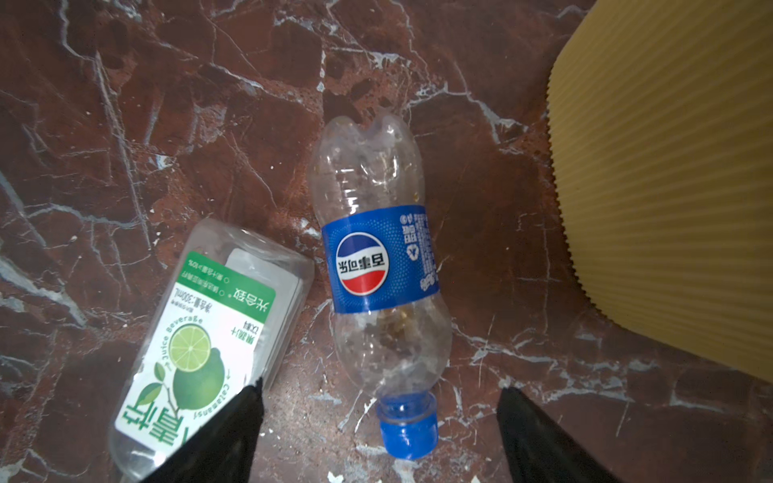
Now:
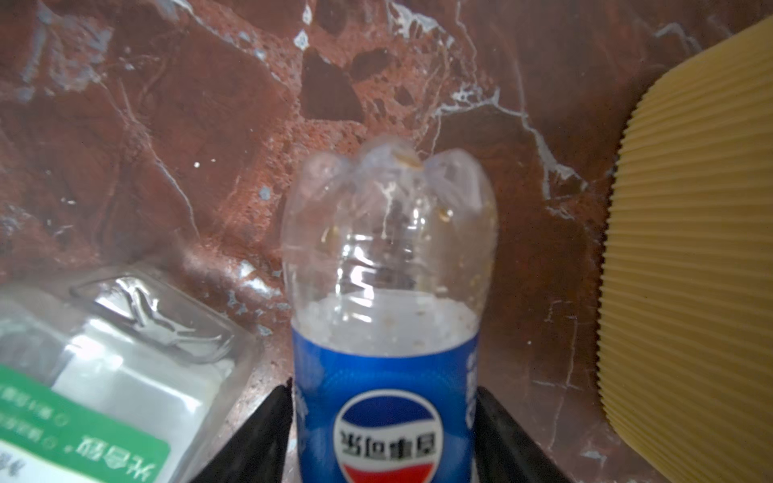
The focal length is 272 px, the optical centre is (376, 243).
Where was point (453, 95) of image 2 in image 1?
[416, 93]
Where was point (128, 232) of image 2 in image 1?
[240, 211]
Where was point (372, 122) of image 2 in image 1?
[367, 121]
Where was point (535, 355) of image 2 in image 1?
[514, 257]
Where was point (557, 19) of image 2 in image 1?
[479, 29]
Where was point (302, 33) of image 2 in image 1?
[320, 83]
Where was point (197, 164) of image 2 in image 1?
[272, 167]
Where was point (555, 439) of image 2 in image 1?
[548, 324]
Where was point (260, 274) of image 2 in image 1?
[312, 224]
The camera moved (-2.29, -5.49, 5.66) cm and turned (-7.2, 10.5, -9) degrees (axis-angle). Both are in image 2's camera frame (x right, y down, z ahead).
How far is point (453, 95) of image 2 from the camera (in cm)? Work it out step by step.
Match in image 1: (416, 93)
Lens distortion: small, but non-square pixels can throw off triangulation
Depth by eye ≈ 11.9 cm
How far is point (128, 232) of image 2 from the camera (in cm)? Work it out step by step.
Match in image 1: (240, 211)
Lens distortion: small
With the camera's turn undone = (240, 211) rotated by (7.2, -10.5, 9) degrees = (176, 141)
Disparity in y = 141 - 232 = -91 px
Pixels from centre = 141 - 243 = -102 px
Depth = (focal length * move down - pixels from centre * move ahead) / disparity = (272 * (-5.49) - (-102) * 5.66) / (-91) = (-1493.28 - (-577.32)) / (-91) = -915.96 / (-91) = 10.1 cm
